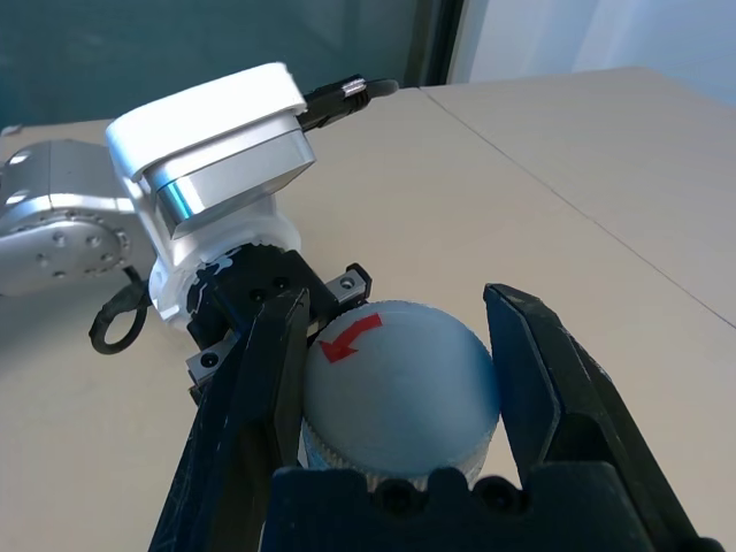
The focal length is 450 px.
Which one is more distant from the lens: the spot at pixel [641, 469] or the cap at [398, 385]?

Farther: the cap at [398, 385]

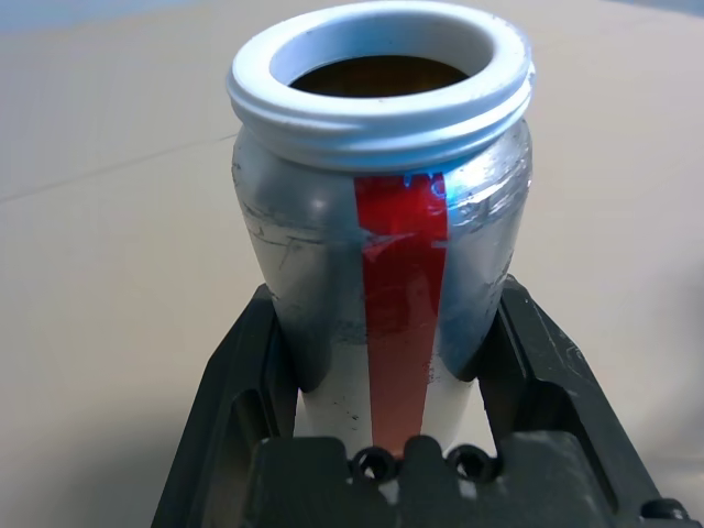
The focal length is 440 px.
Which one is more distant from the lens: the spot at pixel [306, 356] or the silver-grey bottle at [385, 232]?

Farther: the spot at pixel [306, 356]

